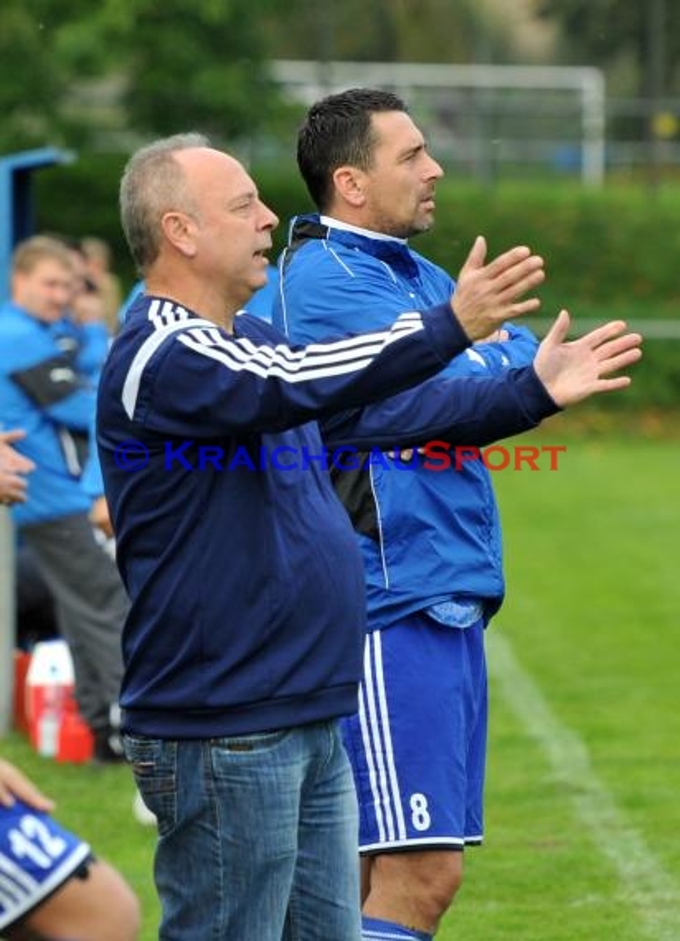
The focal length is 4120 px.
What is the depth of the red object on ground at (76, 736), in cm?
1806.2
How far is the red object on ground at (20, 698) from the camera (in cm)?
1940.6
